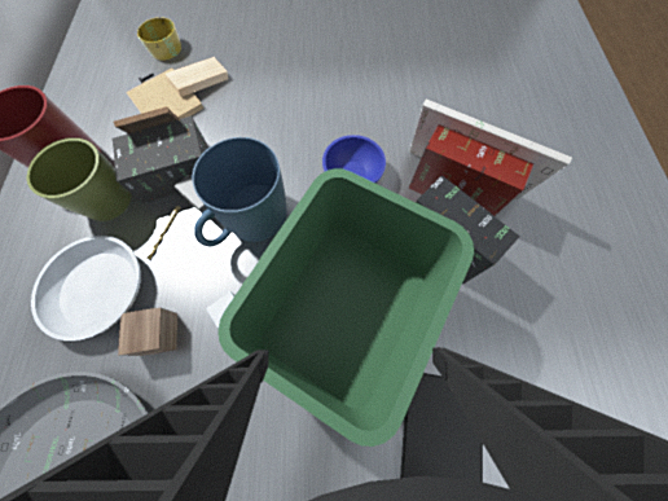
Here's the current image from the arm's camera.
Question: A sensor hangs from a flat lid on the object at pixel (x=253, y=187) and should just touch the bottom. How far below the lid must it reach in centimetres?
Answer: about 9.5 cm

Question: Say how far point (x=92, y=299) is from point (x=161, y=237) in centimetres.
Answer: about 10.3 cm

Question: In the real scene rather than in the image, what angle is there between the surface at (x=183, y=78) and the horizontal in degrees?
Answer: about 10°

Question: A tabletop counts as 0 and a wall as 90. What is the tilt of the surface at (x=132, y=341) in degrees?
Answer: about 0°

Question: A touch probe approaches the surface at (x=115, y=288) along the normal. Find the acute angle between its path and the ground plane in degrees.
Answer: about 90°

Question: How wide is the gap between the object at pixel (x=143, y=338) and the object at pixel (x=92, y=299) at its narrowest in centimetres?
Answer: about 0.9 cm

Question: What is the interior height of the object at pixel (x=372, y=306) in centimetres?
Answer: about 12.5 cm

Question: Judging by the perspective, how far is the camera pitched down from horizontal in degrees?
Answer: about 71°

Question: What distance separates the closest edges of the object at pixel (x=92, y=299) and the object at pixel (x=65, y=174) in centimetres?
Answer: about 2.9 cm

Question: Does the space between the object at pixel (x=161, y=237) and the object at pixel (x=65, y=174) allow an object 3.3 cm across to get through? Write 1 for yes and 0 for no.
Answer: 1

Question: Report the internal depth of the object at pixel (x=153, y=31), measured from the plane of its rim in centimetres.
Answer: about 3.3 cm

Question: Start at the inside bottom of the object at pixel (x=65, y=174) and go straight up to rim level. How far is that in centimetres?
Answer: about 7.7 cm

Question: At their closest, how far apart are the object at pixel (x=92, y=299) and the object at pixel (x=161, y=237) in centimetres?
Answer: about 1.1 cm

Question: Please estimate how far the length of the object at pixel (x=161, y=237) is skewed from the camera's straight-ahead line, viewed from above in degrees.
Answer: about 18°

